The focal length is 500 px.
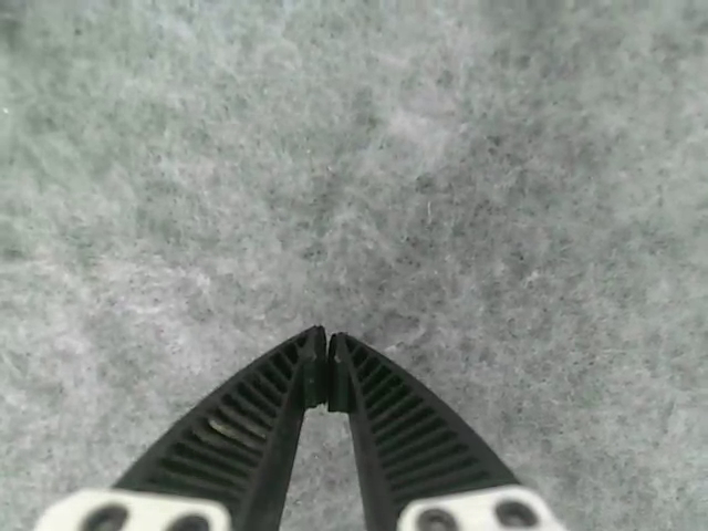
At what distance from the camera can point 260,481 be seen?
0.264 ft

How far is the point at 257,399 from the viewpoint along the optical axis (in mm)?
101

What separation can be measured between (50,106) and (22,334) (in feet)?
0.193

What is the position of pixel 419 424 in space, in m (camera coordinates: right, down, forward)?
(0.010, 0.030, 0.094)

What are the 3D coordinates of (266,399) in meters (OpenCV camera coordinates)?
(-0.020, 0.027, 0.101)

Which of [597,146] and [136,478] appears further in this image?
[597,146]

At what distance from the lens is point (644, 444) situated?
141mm

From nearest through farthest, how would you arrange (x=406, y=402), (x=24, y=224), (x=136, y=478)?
(x=136, y=478), (x=406, y=402), (x=24, y=224)

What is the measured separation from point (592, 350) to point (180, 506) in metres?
0.112

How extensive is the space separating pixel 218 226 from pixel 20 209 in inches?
1.96

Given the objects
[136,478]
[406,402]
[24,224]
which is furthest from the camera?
[24,224]

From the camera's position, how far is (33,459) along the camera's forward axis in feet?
0.429

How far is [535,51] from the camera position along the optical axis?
0.132 metres

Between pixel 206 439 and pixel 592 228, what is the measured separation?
11.0 cm

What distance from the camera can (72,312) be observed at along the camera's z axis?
0.129 m

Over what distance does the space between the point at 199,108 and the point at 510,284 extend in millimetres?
94

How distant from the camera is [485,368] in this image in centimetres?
13.7

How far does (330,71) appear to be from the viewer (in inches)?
5.11

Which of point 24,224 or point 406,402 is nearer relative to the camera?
point 406,402

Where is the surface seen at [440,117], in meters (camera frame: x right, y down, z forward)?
(0.020, -0.039, 0.132)

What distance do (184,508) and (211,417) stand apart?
0.91 inches

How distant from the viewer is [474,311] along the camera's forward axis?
0.136 meters
